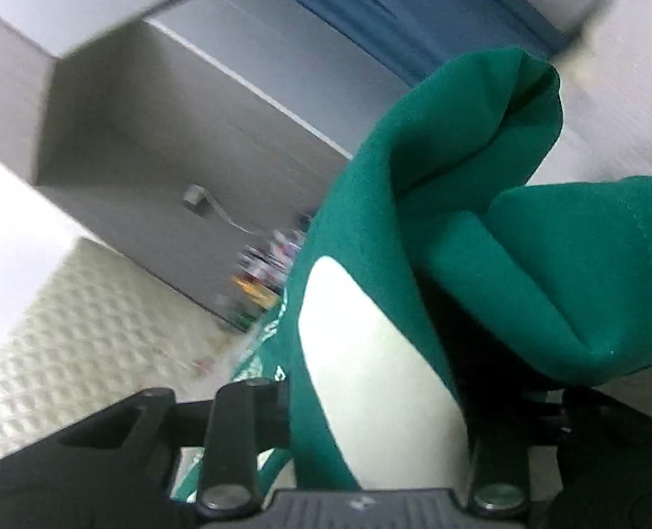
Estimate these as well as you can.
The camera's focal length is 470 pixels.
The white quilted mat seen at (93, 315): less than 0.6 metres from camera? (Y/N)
N

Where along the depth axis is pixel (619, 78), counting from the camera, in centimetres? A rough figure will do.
Roughly 26 centimetres

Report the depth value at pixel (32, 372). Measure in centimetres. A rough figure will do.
Roughly 91 centimetres

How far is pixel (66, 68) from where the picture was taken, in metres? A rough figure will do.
Roughly 0.93 metres

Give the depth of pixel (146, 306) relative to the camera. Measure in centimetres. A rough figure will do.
Roughly 116 centimetres

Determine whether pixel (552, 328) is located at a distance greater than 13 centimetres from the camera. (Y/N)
N

